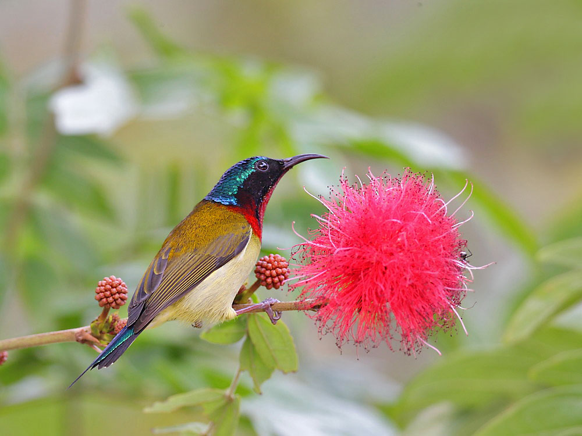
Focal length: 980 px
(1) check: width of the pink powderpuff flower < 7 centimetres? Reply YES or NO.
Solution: YES
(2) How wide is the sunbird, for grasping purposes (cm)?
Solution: ~4.2 centimetres
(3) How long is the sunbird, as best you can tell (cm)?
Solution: ~10.0 centimetres
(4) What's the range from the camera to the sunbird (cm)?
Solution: ~29.9 centimetres
